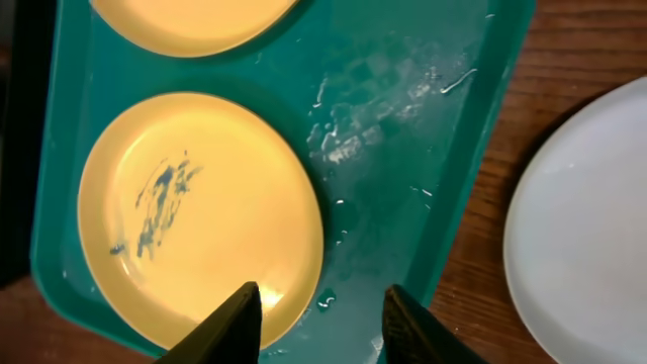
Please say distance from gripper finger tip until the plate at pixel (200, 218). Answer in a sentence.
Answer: Distance from the claw tips to the plate at pixel (200, 218) is estimated at 170 millimetres.
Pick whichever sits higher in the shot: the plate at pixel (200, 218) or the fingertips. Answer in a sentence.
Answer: In the shot, the plate at pixel (200, 218) appears higher than the fingertips.
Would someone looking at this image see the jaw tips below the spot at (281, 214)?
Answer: Yes.
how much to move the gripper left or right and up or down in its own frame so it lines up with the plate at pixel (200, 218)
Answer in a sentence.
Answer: Aligning the claw with the plate at pixel (200, 218) in the gripper's own frame takes 89 millimetres to the left and 54 millimetres down.
